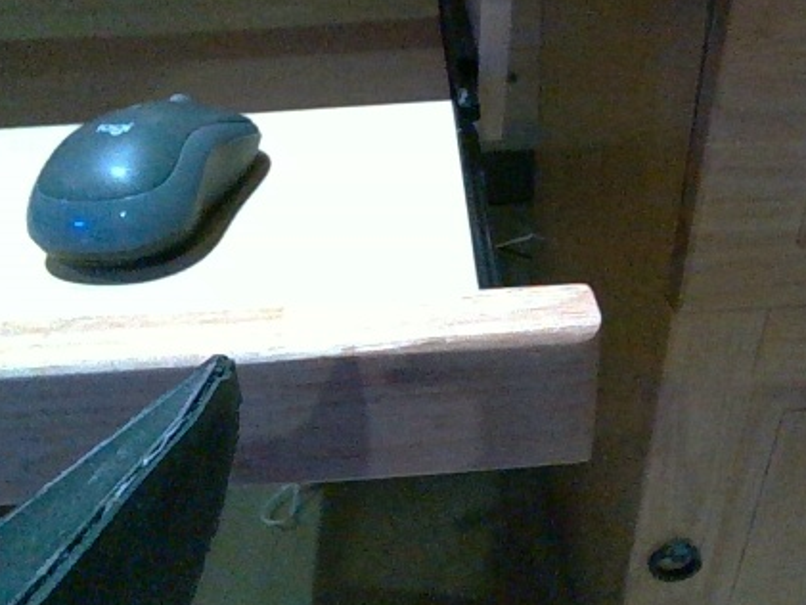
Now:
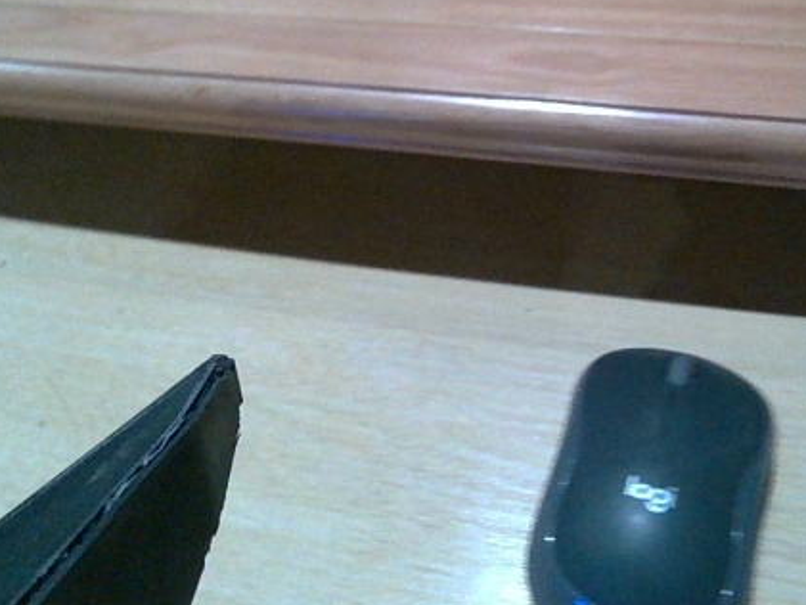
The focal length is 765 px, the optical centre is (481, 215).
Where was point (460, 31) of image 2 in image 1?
out of view
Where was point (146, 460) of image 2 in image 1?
on the gripper
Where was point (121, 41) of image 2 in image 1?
out of view
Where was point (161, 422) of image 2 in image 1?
on the gripper
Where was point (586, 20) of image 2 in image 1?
out of view
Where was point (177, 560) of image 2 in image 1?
on the gripper
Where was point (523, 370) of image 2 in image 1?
hidden
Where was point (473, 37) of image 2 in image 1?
out of view
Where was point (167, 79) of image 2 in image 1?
out of view
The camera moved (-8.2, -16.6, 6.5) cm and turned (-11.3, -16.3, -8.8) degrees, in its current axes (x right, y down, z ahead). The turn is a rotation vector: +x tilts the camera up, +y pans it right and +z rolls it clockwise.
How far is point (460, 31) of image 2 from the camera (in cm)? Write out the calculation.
In image 1: out of view, so can't triangulate
Depth by eye ≈ 30.0 cm
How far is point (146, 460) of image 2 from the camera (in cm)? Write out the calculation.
In image 1: it moves with the camera, so can't triangulate
Depth by eye ≈ 7.8 cm
